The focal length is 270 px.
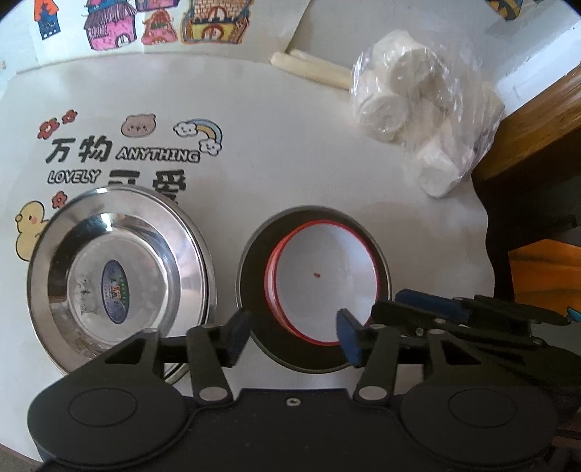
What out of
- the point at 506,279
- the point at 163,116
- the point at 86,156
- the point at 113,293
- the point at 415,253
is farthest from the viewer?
the point at 506,279

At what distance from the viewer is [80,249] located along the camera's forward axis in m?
0.180

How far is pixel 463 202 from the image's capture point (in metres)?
0.360

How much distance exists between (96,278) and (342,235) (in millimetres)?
209

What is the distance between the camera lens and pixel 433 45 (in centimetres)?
20.6

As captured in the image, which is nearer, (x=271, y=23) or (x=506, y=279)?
(x=271, y=23)

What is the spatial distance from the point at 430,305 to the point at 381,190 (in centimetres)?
17.8

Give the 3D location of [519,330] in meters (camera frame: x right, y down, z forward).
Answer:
(0.152, 0.054, 0.130)

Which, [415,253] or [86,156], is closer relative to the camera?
[86,156]

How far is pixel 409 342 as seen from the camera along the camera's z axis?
90 mm

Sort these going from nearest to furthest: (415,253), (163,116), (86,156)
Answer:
1. (86,156)
2. (163,116)
3. (415,253)

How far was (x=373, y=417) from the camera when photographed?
0.050 m

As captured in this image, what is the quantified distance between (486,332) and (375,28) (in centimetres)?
36.2

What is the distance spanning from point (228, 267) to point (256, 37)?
0.290 meters

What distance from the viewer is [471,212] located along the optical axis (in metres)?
0.360

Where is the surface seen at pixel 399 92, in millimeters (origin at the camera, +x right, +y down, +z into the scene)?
(121, -181, 256)

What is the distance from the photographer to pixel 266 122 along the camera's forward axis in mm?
284

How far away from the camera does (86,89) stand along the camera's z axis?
0.715 ft

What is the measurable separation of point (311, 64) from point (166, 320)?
34.6cm

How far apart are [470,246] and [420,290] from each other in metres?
0.134

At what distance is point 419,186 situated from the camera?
0.335 m

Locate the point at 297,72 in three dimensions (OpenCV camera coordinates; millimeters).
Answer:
(5, -239, 308)

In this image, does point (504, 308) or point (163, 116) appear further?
point (163, 116)
